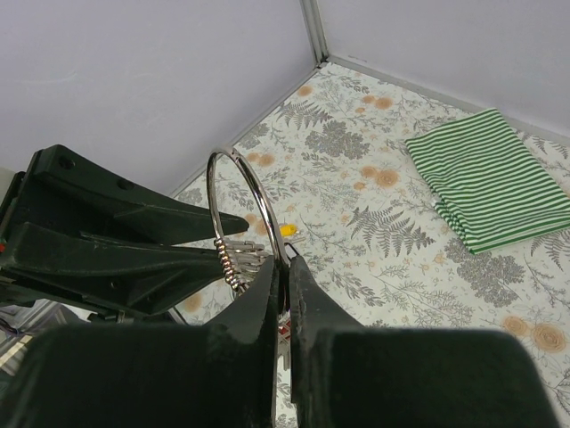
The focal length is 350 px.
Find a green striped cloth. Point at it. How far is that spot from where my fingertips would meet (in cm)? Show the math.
Where the fingertips would meet: at (286, 261), depth ~ 14.9 cm
Green striped cloth: at (497, 198), depth ~ 59.7 cm
Forward = object depth - fingertip depth = 59.7 - 14.9 = 44.8 cm
Right of the fingertips ~ 36.2 cm
Down from the fingertips ~ -5.3 cm
Distance = sqrt(forward**2 + right**2 + down**2) = sqrt(44.8**2 + 36.2**2 + (-5.3)**2) = 57.8 cm
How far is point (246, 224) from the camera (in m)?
0.232
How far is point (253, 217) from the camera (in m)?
0.737
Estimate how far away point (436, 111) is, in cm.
75.2
